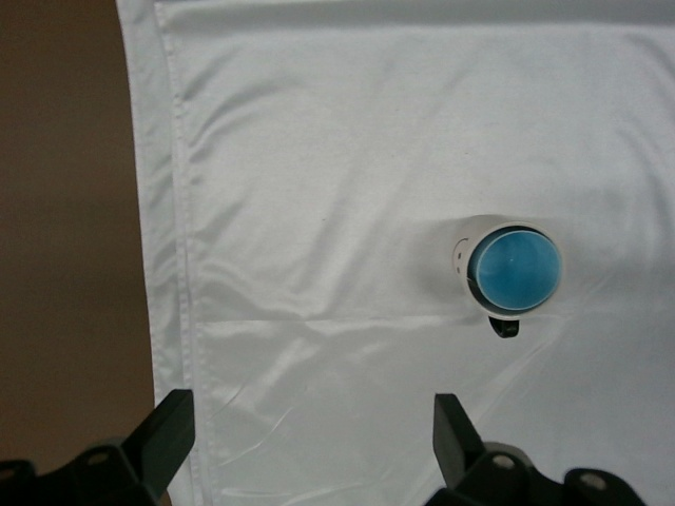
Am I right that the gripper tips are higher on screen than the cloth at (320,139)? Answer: Nope
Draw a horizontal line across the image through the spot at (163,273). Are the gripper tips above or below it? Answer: Below
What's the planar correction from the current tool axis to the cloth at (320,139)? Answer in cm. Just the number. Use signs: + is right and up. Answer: [-1.3, 16.5]
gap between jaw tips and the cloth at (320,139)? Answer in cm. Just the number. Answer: 33.8
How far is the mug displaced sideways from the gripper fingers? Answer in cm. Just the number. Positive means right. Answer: 16.2
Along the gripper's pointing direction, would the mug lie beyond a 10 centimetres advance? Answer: Yep
